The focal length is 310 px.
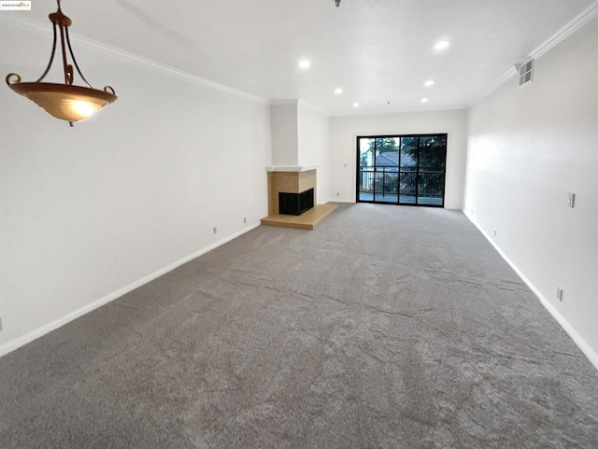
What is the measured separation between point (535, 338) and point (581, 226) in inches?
37.8

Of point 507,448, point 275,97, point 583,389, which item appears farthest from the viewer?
point 275,97

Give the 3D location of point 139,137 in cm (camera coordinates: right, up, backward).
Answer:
(-180, 98, -352)

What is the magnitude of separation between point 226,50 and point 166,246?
245 cm

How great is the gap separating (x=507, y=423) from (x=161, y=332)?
2.53 m

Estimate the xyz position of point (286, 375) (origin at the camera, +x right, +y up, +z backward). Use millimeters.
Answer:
(-87, -1040, -2145)

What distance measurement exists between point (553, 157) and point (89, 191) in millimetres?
4412

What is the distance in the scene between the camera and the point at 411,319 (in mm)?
2828

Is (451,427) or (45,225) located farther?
(45,225)

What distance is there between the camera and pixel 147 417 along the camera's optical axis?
1.81 m

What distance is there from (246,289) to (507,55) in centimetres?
399

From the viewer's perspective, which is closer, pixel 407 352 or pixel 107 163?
pixel 407 352

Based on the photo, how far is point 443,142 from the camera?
26.7 feet

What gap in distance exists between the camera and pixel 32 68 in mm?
2527

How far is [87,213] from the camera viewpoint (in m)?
3.01

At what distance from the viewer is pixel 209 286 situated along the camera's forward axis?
359 cm

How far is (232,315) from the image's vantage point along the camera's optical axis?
294 cm

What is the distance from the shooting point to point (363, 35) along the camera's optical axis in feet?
9.43

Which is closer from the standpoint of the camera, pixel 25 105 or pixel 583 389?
pixel 583 389

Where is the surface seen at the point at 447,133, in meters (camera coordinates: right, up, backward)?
(3.74, 2.31, -7.89)

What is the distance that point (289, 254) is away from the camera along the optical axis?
184 inches

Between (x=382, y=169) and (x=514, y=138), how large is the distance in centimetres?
505

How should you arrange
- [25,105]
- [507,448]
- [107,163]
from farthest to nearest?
[107,163] → [25,105] → [507,448]
